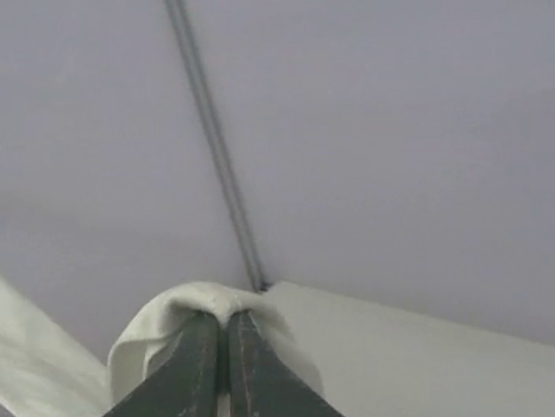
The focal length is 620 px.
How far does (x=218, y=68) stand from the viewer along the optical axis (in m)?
1.215

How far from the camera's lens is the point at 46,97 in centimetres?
102.0

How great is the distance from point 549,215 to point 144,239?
0.714 meters

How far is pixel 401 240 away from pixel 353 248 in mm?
116

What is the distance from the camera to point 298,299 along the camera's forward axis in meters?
1.296

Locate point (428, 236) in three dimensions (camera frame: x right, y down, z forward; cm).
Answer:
(25.2, 4.8, 105.6)

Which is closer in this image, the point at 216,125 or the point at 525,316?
the point at 525,316

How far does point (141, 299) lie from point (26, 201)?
12.33 inches

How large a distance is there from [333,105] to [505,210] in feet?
1.075

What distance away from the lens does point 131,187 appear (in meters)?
1.163

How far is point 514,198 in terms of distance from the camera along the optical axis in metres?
0.921

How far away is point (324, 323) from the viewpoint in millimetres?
1190

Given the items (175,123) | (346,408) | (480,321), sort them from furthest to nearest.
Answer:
(175,123) → (480,321) → (346,408)

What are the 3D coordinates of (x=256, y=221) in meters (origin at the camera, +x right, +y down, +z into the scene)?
(-0.048, 0.030, 1.355)

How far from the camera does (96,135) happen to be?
3.599 feet

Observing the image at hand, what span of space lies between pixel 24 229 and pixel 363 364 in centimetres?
62.1

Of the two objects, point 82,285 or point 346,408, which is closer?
point 346,408

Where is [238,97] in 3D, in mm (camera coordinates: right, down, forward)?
(-77, -215, 1214)

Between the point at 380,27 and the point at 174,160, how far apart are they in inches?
19.27

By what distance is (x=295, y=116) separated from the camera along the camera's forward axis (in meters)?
1.137

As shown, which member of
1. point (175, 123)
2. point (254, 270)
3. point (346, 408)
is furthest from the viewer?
point (254, 270)

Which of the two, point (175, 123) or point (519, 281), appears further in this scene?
point (175, 123)

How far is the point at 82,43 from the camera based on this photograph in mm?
1056
